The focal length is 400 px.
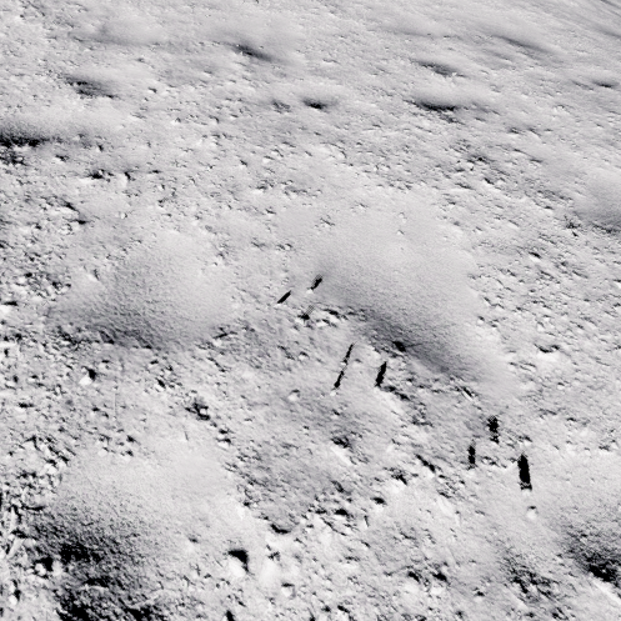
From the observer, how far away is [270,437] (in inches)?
83.4

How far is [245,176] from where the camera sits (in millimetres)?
3288

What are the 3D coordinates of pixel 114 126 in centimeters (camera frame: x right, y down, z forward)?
(-177, -167, 351)

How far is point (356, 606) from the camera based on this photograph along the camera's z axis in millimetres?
1772

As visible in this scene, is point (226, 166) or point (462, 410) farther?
point (226, 166)

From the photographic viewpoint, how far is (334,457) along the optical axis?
2.10 meters

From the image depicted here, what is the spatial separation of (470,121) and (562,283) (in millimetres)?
2238

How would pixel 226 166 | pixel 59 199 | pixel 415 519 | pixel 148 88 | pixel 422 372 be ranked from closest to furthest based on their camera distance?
1. pixel 415 519
2. pixel 422 372
3. pixel 59 199
4. pixel 226 166
5. pixel 148 88

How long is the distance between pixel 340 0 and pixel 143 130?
4726 millimetres

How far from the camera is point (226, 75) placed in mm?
4292

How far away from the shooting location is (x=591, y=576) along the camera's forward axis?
6.34ft

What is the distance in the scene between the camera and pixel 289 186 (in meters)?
3.28

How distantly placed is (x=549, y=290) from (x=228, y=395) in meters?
2.38

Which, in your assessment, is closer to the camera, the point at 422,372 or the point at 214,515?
the point at 214,515

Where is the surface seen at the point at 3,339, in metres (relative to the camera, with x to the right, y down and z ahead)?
(-1.73, 0.16, 2.25)

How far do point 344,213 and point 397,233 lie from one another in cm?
45

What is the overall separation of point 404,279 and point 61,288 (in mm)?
2249

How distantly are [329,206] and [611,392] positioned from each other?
2.27 m

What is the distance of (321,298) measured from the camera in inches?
105

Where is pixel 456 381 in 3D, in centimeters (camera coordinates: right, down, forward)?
(87, 42, 242)

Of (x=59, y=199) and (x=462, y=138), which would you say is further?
(x=462, y=138)

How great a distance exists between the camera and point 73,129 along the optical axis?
3.43 metres

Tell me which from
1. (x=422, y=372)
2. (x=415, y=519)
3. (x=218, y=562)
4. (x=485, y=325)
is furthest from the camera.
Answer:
(x=485, y=325)
